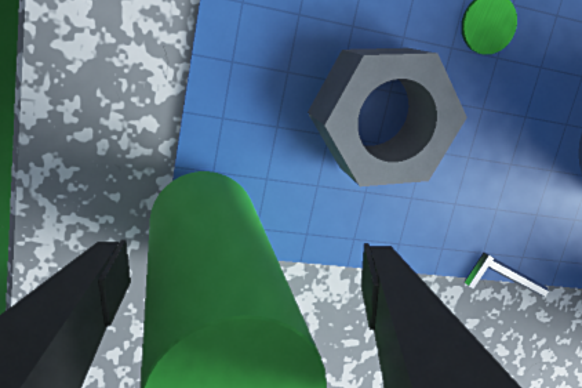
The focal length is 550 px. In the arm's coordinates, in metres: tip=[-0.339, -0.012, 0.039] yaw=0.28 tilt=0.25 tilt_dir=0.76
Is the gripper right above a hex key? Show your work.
Hex key: pixel (505, 272)
Going straight down, the gripper lands at: (223, 194)
Offset right in the picture ≈ 0.104 m
Offset up in the picture ≈ -0.036 m
Picture right, in the arm's axes = (cos(yaw), sin(yaw)) = (cos(0.28), sin(0.28)) = (0.961, 0.276)
Picture up, in the arm's axes = (-sin(yaw), cos(yaw)) = (-0.276, 0.961)
Move = offset right × picture right + offset up × picture up = 0.104 × (0.961, 0.276) + (-0.036) × (-0.276, 0.961) = (0.110, -0.006) m
Target = tip + move = (-0.339, -0.012) + (0.110, -0.006) = (-0.229, -0.018) m
Distance to move = √(0.110² + (-0.006)²) = 0.110 m
Lined up (within 0.02 m)? 0.110 ≥ 0.02, so no
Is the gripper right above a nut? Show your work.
Nut: pixel (418, 129)
Going straight down, the gripper lands at: (223, 194)
Offset right in the picture ≈ 0.060 m
Offset up in the picture ≈ 0.022 m
Picture right, in the arm's axes = (cos(yaw), sin(yaw)) = (cos(0.28), sin(0.28)) = (0.961, 0.276)
Picture up, in the arm's axes = (-sin(yaw), cos(yaw)) = (-0.276, 0.961)
Move = offset right × picture right + offset up × picture up = 0.060 × (0.961, 0.276) + 0.022 × (-0.276, 0.961) = (0.052, 0.038) m
Target = tip + move = (-0.339, -0.012) + (0.052, 0.038) = (-0.287, 0.026) m
Distance to move = √(0.052² + 0.038²) = 0.064 m
Lined up (within 0.02 m)? 0.064 ≥ 0.02, so no
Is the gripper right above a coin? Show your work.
Coin: pixel (488, 24)
Going straight down, the gripper lands at: (223, 194)
Offset right in the picture ≈ 0.085 m
Offset up in the picture ≈ 0.054 m
Picture right, in the arm's axes = (cos(yaw), sin(yaw)) = (cos(0.28), sin(0.28)) = (0.961, 0.276)
Picture up, in the arm's axes = (-sin(yaw), cos(yaw)) = (-0.276, 0.961)
Move = offset right × picture right + offset up × picture up = 0.085 × (0.961, 0.276) + 0.054 × (-0.276, 0.961) = (0.067, 0.075) m
Target = tip + move = (-0.339, -0.012) + (0.067, 0.075) = (-0.272, 0.063) m
Distance to move = √(0.067² + 0.075²) = 0.101 m
Lined up (within 0.02 m)? 0.101 ≥ 0.02, so no
